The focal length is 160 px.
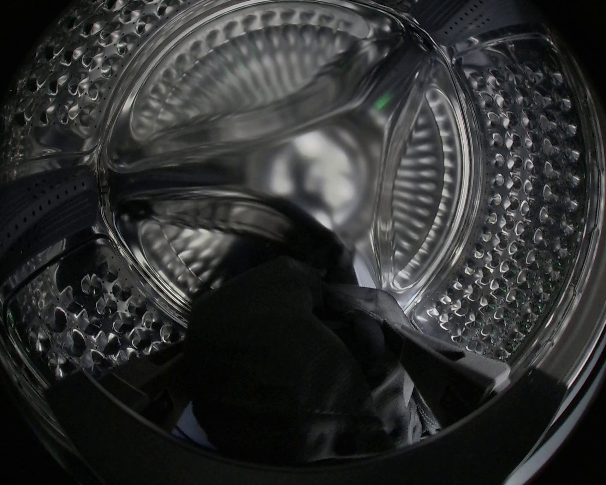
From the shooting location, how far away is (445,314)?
0.192m

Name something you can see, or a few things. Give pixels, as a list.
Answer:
- perforated steel drum (518,189)
- clothes (284,354)

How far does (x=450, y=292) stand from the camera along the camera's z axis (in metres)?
0.195

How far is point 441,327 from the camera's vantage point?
0.630 ft

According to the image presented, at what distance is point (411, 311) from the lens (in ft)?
0.789
